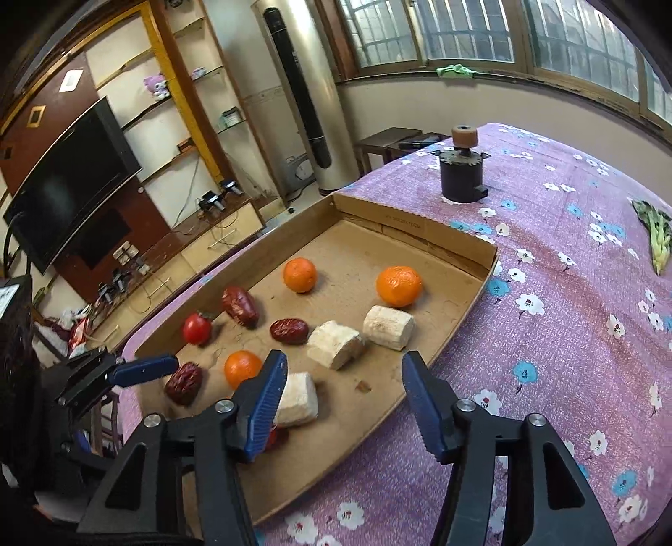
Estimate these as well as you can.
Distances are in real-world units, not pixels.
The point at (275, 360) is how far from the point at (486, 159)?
~44.3 cm
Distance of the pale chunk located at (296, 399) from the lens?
~14.8 cm
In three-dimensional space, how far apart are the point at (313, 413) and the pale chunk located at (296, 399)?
~1.6 cm
